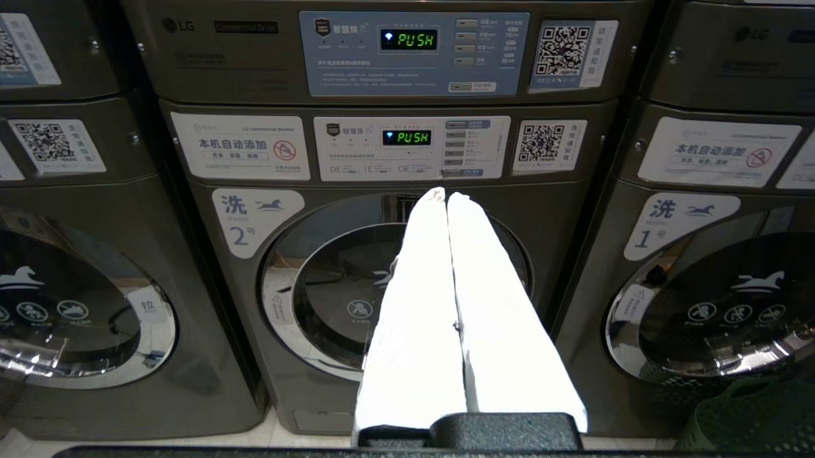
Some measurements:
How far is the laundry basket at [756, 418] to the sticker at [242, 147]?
1.414m

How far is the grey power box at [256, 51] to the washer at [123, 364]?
0.804m

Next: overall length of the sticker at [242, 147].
0.181m

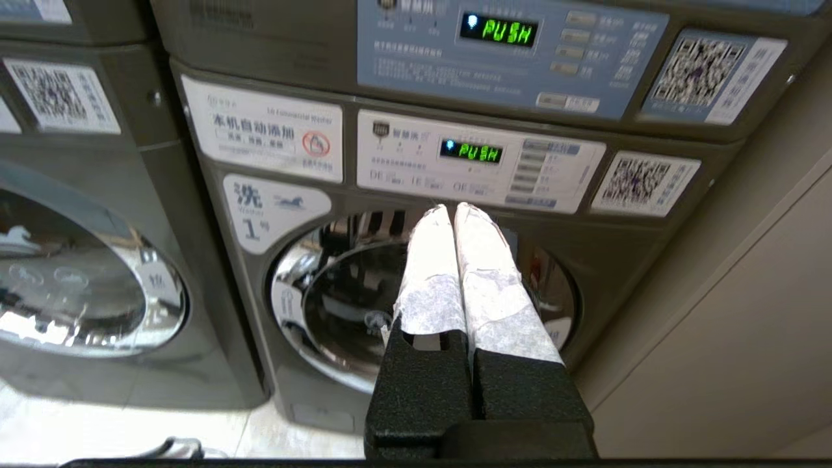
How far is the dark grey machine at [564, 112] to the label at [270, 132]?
0.333m

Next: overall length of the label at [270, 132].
0.188m

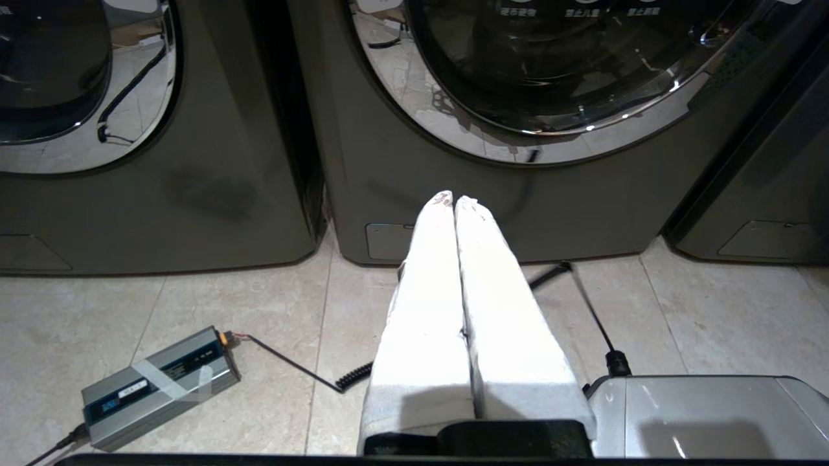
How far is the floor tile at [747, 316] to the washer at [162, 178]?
1.086m

